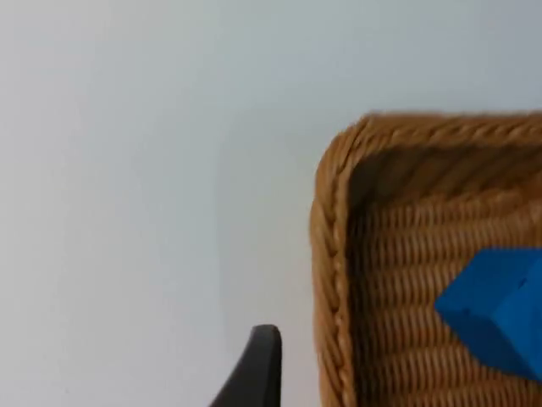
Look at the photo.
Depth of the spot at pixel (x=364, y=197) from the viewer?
13 inches
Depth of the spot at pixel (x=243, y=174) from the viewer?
12 inches
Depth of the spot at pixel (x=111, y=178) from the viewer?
11 inches
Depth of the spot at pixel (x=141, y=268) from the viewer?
11 inches
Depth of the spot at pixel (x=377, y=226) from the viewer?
13 inches
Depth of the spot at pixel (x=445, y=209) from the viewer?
13 inches
